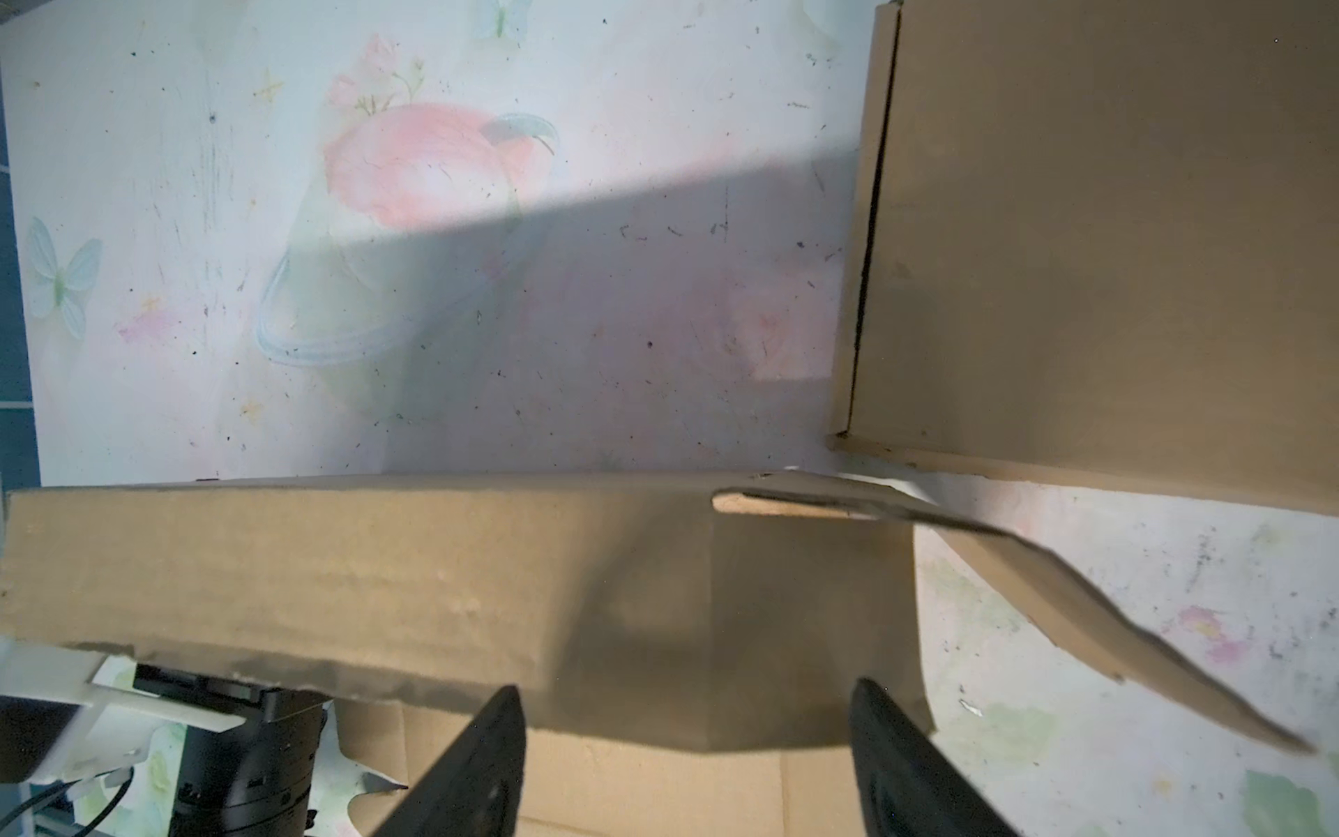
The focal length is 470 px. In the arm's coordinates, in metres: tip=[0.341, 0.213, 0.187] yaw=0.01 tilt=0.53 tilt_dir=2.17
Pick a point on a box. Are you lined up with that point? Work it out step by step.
Box: pixel (685, 608)
Spot straight below the gripper: (676, 708)
Error right in the image ≈ 0.002 m
Error up in the image ≈ 0.020 m
Image right, in the arm's axes = (cos(yaw), sin(yaw)) = (cos(0.01), sin(0.01)) = (1.000, 0.010)
Image up, in the arm's axes = (-sin(yaw), cos(yaw)) = (-0.010, 1.000)
Move = error right × image right + error up × image up = 0.002 × (1.000, 0.010) + 0.020 × (-0.010, 1.000) = (0.002, 0.020) m
New position = tip + move = (0.341, 0.213) + (0.002, 0.020) = (0.343, 0.233) m
Length of the move = √(0.002² + 0.020²) = 0.02010 m
Lined up (within 0.02 m)? 0.02010 ≥ 0.02, so no
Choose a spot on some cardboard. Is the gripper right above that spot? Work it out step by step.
Cardboard: pixel (1090, 329)
Spot straight below the gripper: (676, 708)
Error right in the image ≈ 0.119 m
Error up in the image ≈ 0.085 m
Image right, in the arm's axes = (cos(yaw), sin(yaw)) = (cos(0.01), sin(0.01)) = (1.000, 0.010)
Image up, in the arm's axes = (-sin(yaw), cos(yaw)) = (-0.010, 1.000)
Move = error right × image right + error up × image up = 0.119 × (1.000, 0.010) + 0.085 × (-0.010, 1.000) = (0.118, 0.086) m
New position = tip + move = (0.341, 0.213) + (0.118, 0.086) = (0.459, 0.299) m
Length of the move = √(0.118² + 0.086²) = 0.146 m
Lined up (within 0.02 m)? 0.146 ≥ 0.02, so no
